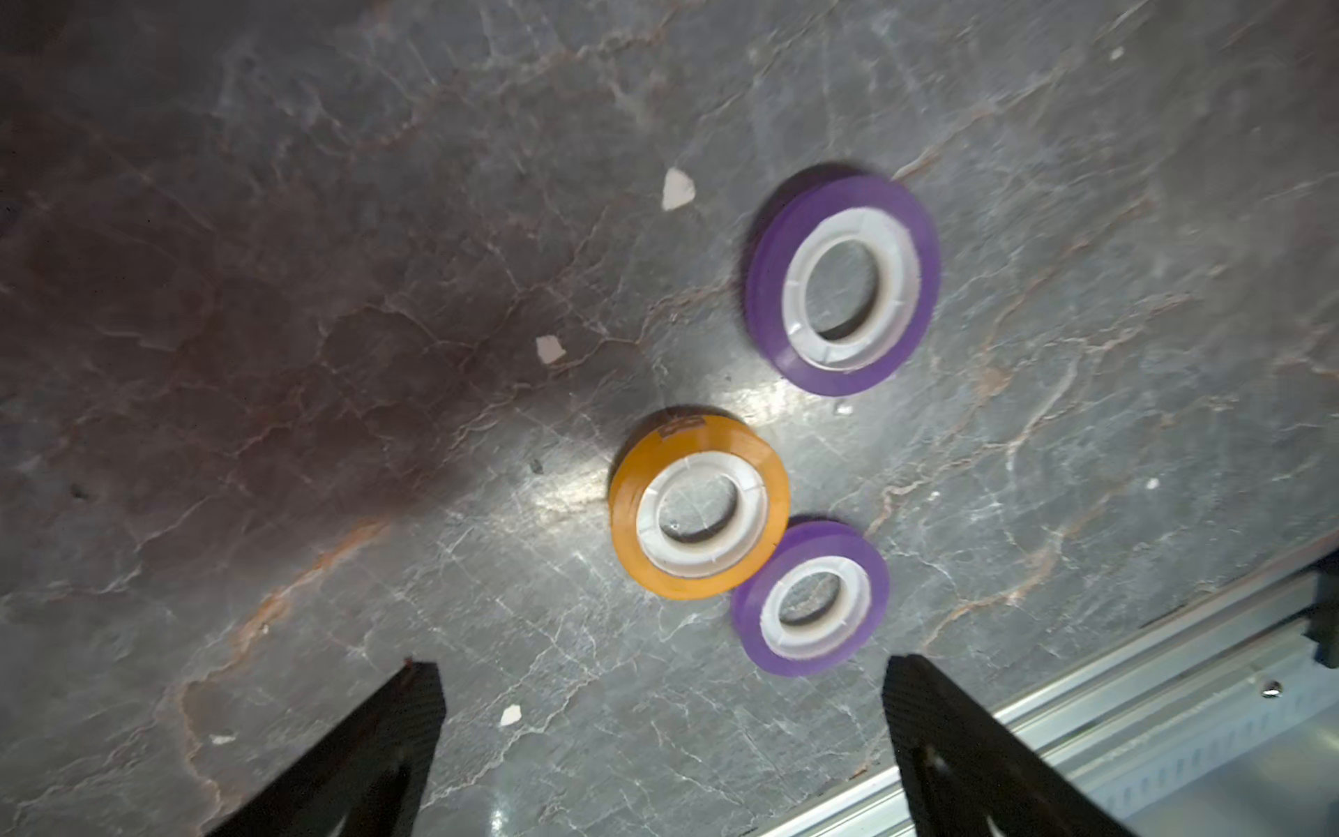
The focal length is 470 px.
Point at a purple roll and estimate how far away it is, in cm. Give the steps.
Position in the image: (820, 547)
Endpoints: (757, 664), (865, 541)
Size in the image = √((865 − 757)² + (664 − 541)²) = 164 px
Physical size ≈ 5.4 cm
Depth = focal length × physical size ÷ size in the image = 470 × 5.4 ÷ 164 = 15.5 cm
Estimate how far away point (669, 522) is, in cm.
14.4
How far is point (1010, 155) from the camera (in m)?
0.130
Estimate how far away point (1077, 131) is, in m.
0.131
